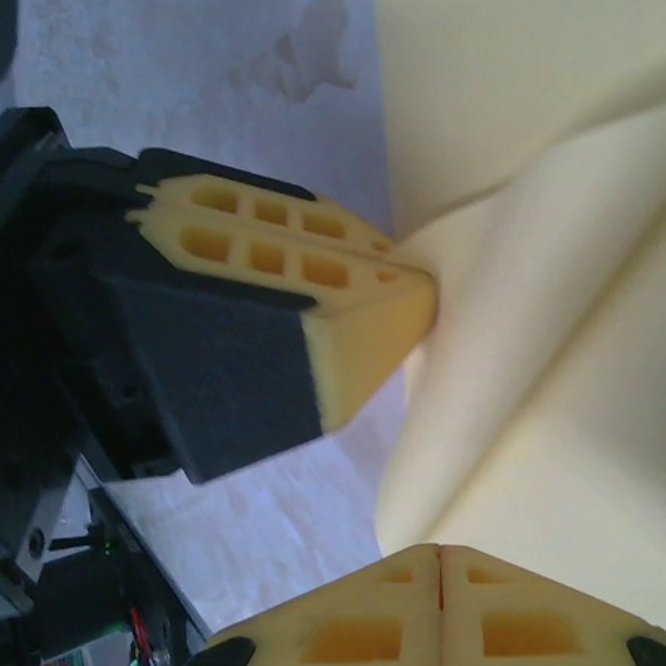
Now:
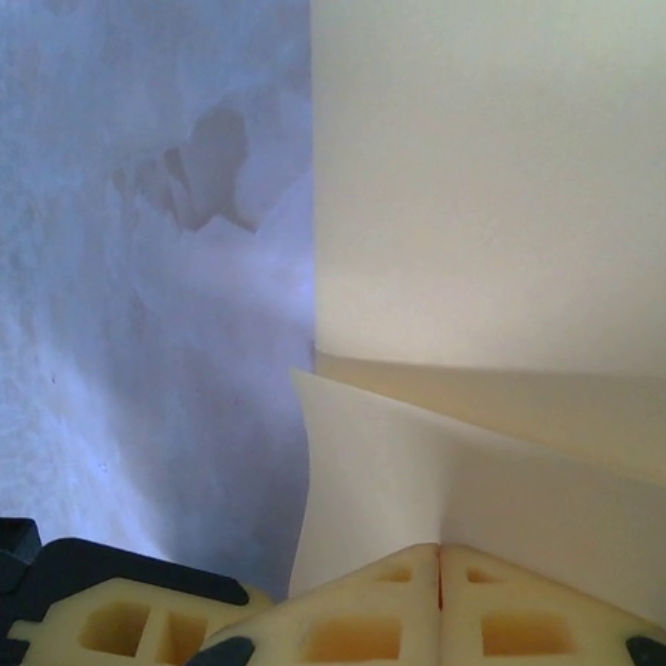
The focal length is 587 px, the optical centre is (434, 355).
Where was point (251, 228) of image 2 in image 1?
[351, 85]
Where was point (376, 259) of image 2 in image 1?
[454, 81]
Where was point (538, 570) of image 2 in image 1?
moved
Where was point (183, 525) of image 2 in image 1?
hidden
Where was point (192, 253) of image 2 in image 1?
[300, 122]
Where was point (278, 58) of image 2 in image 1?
out of view
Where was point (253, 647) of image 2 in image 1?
on the gripper
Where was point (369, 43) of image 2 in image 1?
out of view
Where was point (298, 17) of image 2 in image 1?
out of view
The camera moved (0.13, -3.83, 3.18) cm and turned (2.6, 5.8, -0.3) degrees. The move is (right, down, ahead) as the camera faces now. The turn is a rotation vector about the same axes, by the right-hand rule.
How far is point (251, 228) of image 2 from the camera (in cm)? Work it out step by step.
Same point in image 1: (351, 85)
Lens distortion: small
Corrected for the turn = (351, 85) rotated by (-2.6, -5.8, 0.3) degrees = (293, 111)
Disparity in y = 111 − 228 = -117 px
Pixels from centre = 111 − 355 = -244 px
Depth = (focal length × move down − pixels from centre × move ahead) / disparity = (587 × (-3.83) − (-244) × 3.18) / (-117) = (-2248.21 − (-775.92)) / (-117) = -1472.29 / (-117) = 12.6 cm
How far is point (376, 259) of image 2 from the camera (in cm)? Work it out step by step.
Same point in image 1: (454, 81)
Lens distortion: small
Corrected for the turn = (454, 81) rotated by (-2.6, -5.8, 0.3) degrees = (396, 112)
Disparity in y = 112 − 259 = -147 px
Pixels from centre = 112 − 355 = -243 px
Depth = (focal length × move down − pixels from centre × move ahead) / disparity = (587 × (-3.83) − (-243) × 3.18) / (-147) = (-2248.21 − (-772.74)) / (-147) = -1475.47 / (-147) = 10.0 cm
